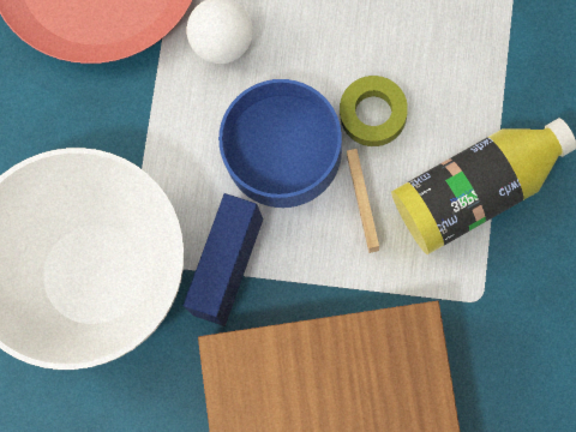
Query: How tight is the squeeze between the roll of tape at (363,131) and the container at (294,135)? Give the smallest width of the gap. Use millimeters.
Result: 4 mm
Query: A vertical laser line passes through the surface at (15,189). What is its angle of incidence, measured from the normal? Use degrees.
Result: 73°
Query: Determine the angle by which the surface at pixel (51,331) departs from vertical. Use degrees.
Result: 34°
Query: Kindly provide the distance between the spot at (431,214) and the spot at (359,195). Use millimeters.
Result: 73 mm
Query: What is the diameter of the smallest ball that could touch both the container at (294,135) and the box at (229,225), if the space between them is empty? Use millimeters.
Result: 12 mm
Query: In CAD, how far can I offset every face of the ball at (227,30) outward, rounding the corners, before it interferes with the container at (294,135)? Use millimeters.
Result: 34 mm
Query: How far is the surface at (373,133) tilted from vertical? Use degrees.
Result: 88°
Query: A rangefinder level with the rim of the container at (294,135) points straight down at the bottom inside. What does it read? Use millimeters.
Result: 37 mm
